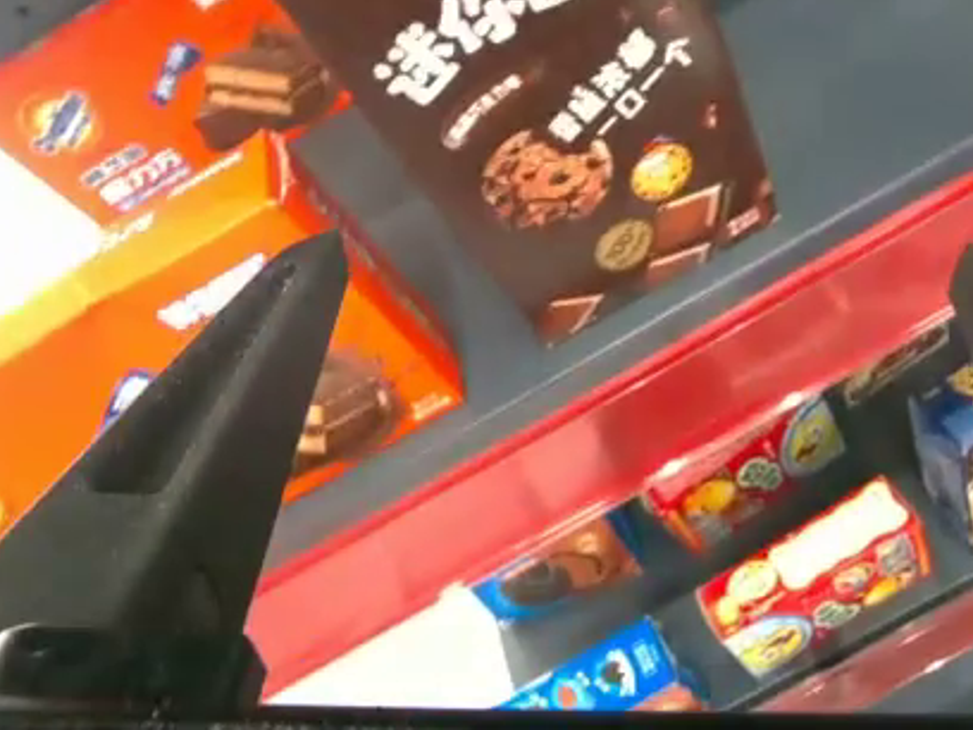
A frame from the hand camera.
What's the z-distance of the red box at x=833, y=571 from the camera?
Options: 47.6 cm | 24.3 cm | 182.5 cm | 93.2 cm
47.6 cm
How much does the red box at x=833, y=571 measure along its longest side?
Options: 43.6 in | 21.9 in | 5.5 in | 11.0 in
5.5 in
